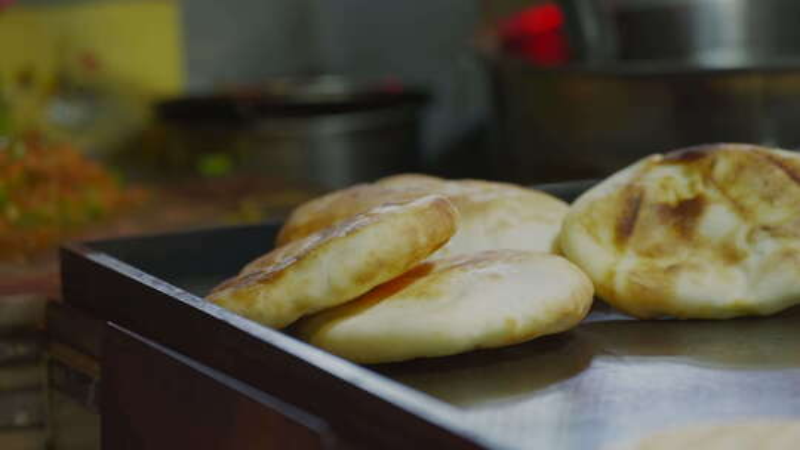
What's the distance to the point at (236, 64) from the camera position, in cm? About 272 centimetres
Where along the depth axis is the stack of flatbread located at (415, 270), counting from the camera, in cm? About 101 centimetres
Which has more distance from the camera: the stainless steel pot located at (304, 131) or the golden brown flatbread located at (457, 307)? The stainless steel pot
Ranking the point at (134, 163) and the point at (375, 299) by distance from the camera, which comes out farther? The point at (134, 163)
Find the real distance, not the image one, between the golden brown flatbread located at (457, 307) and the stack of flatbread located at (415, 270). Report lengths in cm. About 7 centimetres
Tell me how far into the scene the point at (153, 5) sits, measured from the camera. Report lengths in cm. About 261 centimetres
